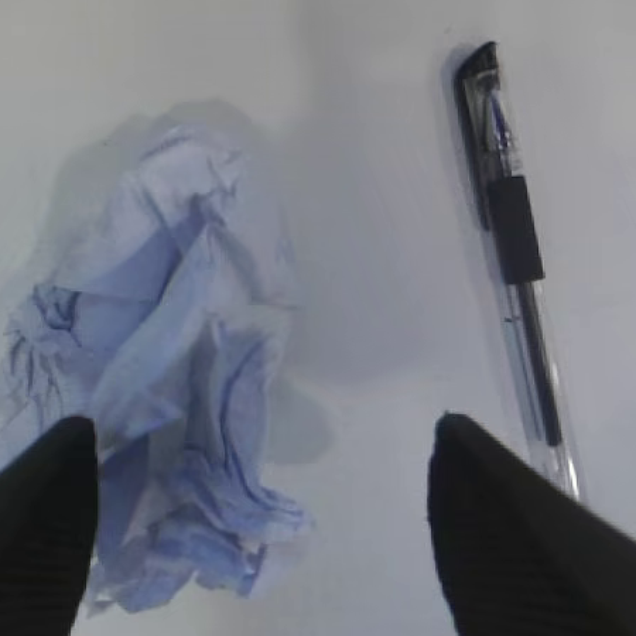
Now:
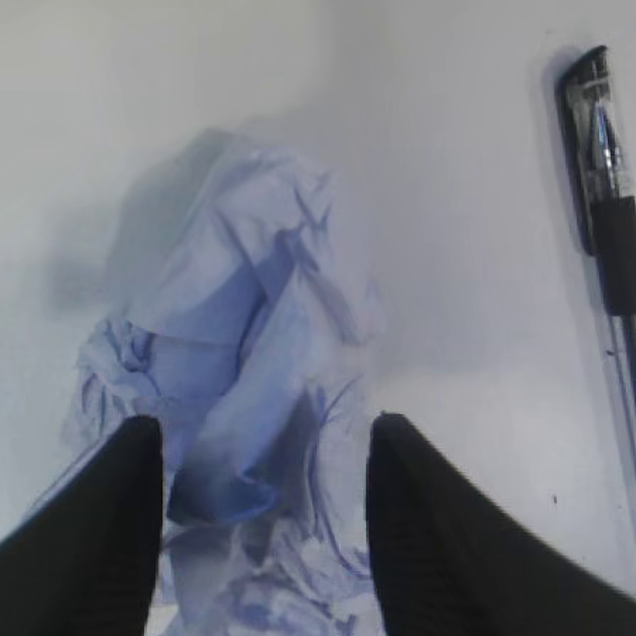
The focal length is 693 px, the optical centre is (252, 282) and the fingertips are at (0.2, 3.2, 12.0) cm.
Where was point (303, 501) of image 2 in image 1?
[212, 438]
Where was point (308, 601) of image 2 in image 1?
[218, 532]
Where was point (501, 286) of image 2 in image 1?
[408, 260]
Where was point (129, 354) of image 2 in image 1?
[53, 313]
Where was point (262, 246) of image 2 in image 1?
[176, 209]
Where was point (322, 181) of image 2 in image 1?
[235, 155]
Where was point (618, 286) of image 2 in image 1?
[511, 255]
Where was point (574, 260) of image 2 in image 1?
[474, 238]
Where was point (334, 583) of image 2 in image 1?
[242, 514]
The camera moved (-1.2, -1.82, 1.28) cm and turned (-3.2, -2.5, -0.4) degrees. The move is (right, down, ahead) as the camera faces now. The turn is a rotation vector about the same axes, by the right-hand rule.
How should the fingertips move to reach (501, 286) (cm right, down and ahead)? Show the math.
Match in image 1: (408, 260)
Lens distortion: small
Without the rotation = (408, 260) rotated by (3.2, 2.5, 0.4) degrees = (441, 222)
Shift in y = 222 − 286 = -64 px
Pixels from centre = 222 − 282 = -60 px
Depth = (focal length × move down − pixels from centre × move ahead) / shift = (693 × (-1.82) − (-60) × 1.28) / (-64) = (-1261.26 − (-76.8)) / (-64) = -1184.46 / (-64) = 18.5 cm
Right of the camera = (x − centre x) × depth / focal length = (501 − 252) × 18.5 / 693 = 6.6 cm
Down from the camera = (y − centre y) × depth / focal length = (286 − 282) × 18.5 / 693 = 0.1 cm
From the fingertips = (right, down, depth) − fingertips = (6.6, 0.1, 18.5) − (0.2, 3.2, 12.0) = (6.4, -3.1, 6.5) cm
Would the fingertips close on that exact spot? no
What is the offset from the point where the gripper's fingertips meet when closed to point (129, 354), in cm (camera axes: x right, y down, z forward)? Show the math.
Match in image 1: (53, 313)
Lens distortion: small
Without the rotation = (53, 313) rotated by (3.2, 2.5, 0.4) degrees = (85, 273)
Shift in y = 273 − 354 = -81 px
Pixels from centre = 273 − 282 = -9 px
Depth = (focal length × move down − pixels from centre × move ahead) / shift = (693 × (-1.82) − (-9) × 1.28) / (-81) = (-1261.26 − (-11.52)) / (-81) = -1249.74 / (-81) = 15.4 cm
Right of the camera = (x − centre x) × depth / focal length = (129 − 252) × 15.4 / 693 = -2.7 cm
Down from the camera = (y − centre y) × depth / focal length = (354 − 282) × 15.4 / 693 = 1.6 cm
From the fingertips = (right, down, depth) − fingertips = (-2.7, 1.6, 15.4) − (0.2, 3.2, 12.0) = (-2.9, -1.6, 3.4) cm
Would the fingertips close on that exact spot? no
